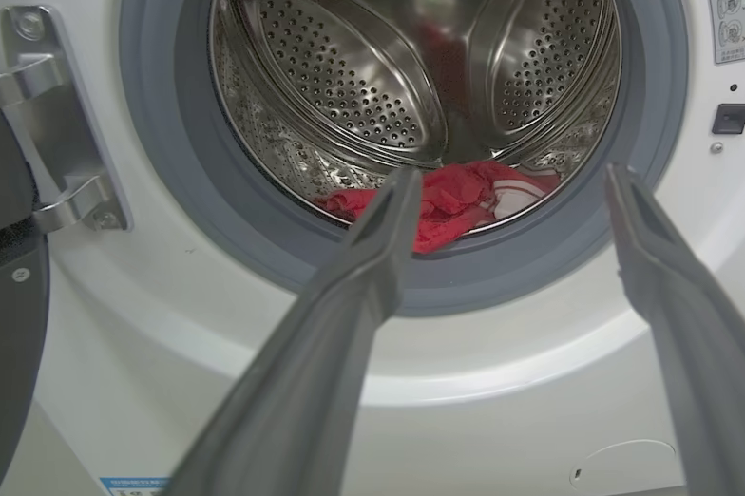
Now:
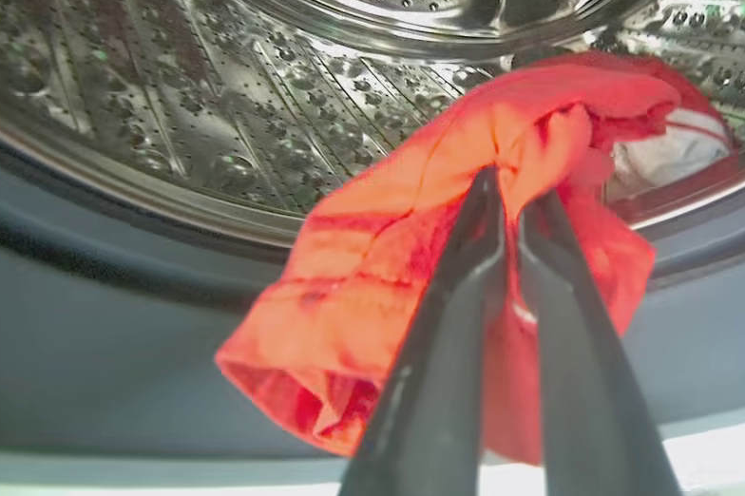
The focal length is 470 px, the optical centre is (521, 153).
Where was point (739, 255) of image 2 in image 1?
[524, 223]
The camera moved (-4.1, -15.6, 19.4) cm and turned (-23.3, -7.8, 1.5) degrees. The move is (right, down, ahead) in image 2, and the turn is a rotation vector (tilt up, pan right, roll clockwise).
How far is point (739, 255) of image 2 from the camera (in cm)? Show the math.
In image 1: (524, 223)
Lens distortion: small
Corrected for the turn = (524, 223) rotated by (23.3, 7.8, -1.5) degrees = (589, 27)
Disparity in y = 27 − 255 = -228 px
Pixels from centre = 27 − 153 = -126 px
Depth = (focal length × move down − pixels from centre × move ahead) ÷ disparity = (470 × (-15.6) − (-126) × 19.4) ÷ (-228) = (-7332 − (-2444.4)) ÷ (-228) = -4887.6 ÷ (-228) = 21.4 cm
